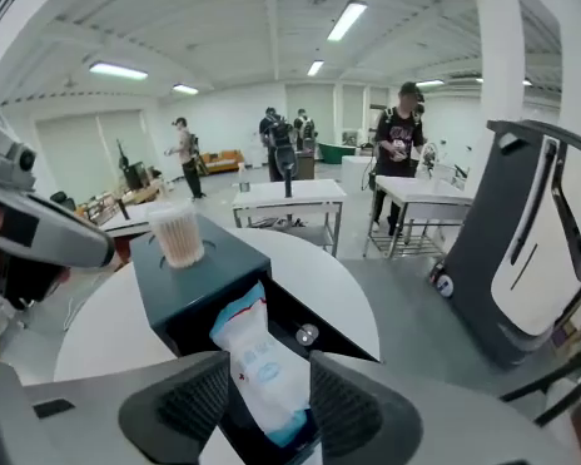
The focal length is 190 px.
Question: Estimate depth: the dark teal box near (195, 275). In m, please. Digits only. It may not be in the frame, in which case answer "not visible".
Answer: 0.20

